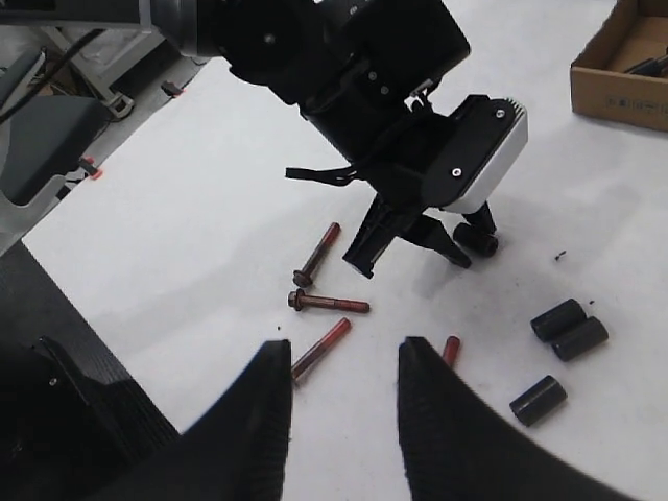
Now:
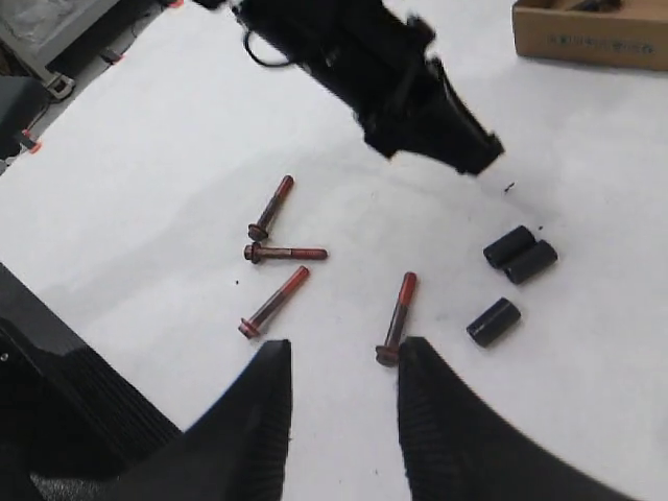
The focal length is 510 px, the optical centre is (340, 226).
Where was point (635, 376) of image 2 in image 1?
out of view
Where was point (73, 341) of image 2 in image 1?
[118, 372]
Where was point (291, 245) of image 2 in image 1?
[335, 295]
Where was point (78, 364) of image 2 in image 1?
[121, 394]
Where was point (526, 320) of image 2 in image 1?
[573, 402]
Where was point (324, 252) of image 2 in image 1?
[367, 305]
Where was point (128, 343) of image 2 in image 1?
[171, 380]
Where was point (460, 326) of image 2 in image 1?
[504, 400]
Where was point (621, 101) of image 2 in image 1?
out of view
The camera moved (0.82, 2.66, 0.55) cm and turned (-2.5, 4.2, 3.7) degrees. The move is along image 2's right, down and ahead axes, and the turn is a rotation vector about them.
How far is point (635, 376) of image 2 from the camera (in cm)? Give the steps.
Match in image 1: out of view, so can't triangulate
Depth ≈ 30.8 cm
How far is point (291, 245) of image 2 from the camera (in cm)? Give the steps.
Match in image 1: (335, 295)
Lens distortion: small
Without the rotation = (335, 295) rotated by (2.5, -4.2, -3.7) degrees = (301, 274)
Shift in y = 274 - 245 = 29 px
Pixels from centre = 274 - 226 = 48 px
Depth = (focal length · move down - pixels from centre · move ahead) / shift = (510 · 2.66 - 48 · 0.55) / 29 = (1356.6 - 26.4) / 29 = 1330.2 / 29 = 45.9 cm
